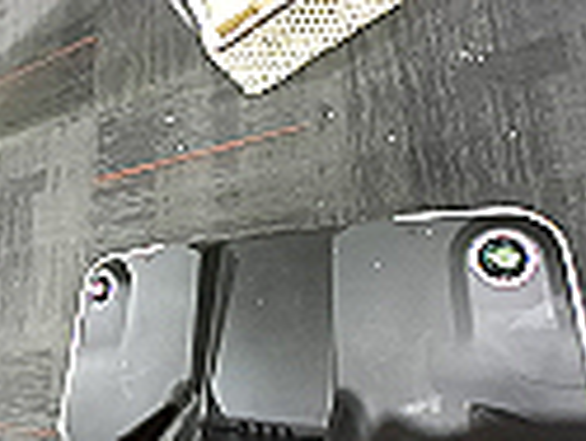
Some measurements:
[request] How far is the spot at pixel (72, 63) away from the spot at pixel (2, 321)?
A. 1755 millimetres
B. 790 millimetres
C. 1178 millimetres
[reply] B
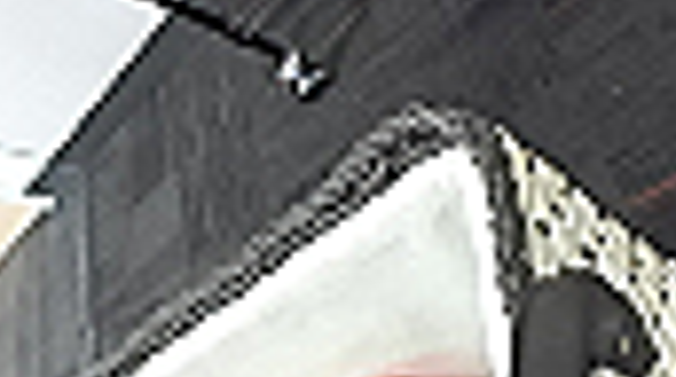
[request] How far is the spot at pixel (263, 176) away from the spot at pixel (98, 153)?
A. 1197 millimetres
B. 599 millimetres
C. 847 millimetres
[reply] C
